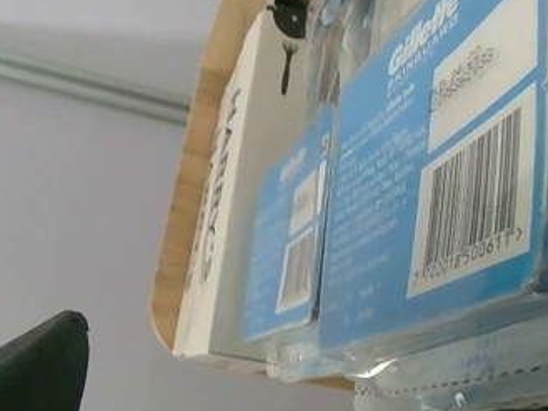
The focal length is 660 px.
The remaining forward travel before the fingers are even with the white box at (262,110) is 6.0 inches.
